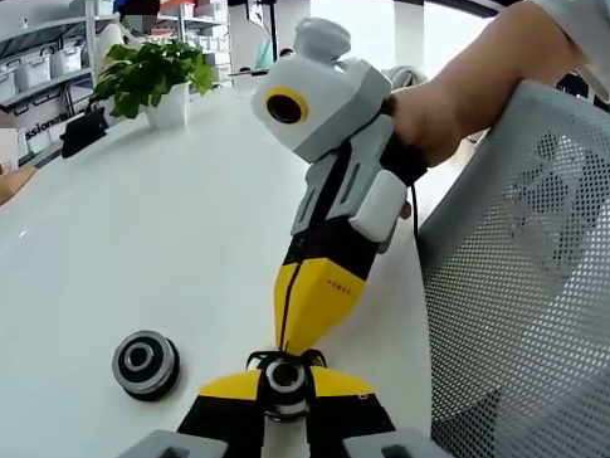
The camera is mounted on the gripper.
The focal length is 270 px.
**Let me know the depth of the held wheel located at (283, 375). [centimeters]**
The photo places the held wheel located at (283, 375) at a depth of 11.8 cm.

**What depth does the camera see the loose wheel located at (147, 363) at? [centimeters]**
The depth of the loose wheel located at (147, 363) is 11.4 cm.

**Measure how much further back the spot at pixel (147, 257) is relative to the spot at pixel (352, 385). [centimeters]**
From the camera, the spot at pixel (147, 257) is more distant than the spot at pixel (352, 385) by 12.8 cm.

